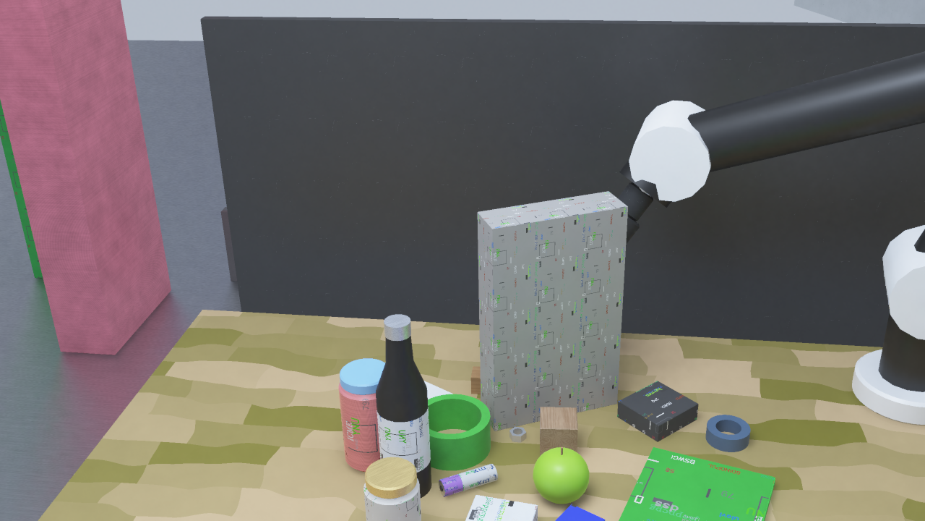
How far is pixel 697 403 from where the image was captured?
1.301m

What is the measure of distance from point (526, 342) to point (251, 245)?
690 mm

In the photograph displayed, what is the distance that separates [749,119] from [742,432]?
15.82 inches

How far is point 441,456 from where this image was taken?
1222mm

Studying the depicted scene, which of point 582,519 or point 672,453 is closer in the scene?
point 582,519

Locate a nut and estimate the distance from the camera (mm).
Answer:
(517, 434), 1277 mm

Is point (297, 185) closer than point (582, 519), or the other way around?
point (582, 519)

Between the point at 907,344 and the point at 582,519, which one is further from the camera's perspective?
the point at 907,344

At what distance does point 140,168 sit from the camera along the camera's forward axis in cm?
277.2

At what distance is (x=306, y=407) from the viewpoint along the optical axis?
136.1cm

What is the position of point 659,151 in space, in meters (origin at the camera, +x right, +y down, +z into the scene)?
(0.265, -0.146, 1.331)

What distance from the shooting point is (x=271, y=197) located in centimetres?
170.8

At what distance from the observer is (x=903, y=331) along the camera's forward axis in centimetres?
127.7

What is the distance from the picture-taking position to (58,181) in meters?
2.460

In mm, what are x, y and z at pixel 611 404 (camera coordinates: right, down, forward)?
(203, 195, 1346)

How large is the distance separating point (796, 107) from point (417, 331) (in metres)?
0.645

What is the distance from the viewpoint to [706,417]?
131.8 cm

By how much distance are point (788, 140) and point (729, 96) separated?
266 millimetres
